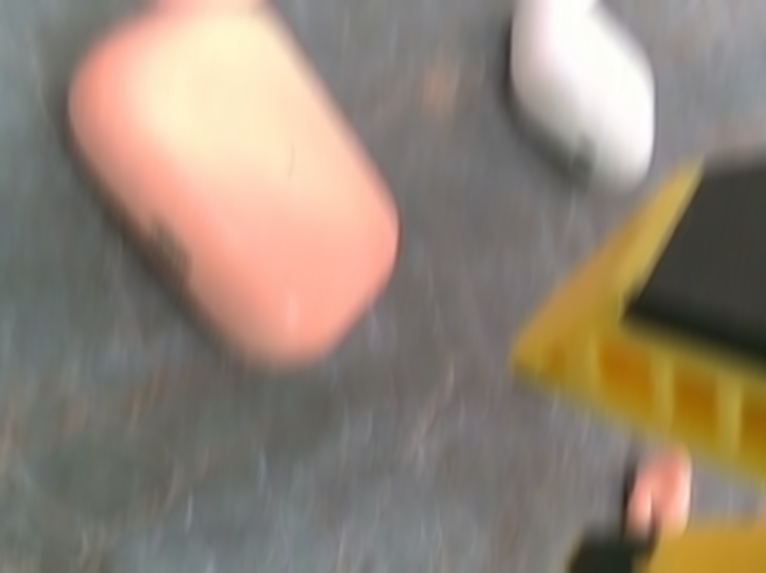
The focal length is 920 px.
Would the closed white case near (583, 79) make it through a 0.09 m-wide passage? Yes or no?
yes

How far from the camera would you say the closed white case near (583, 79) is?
about 0.250 m

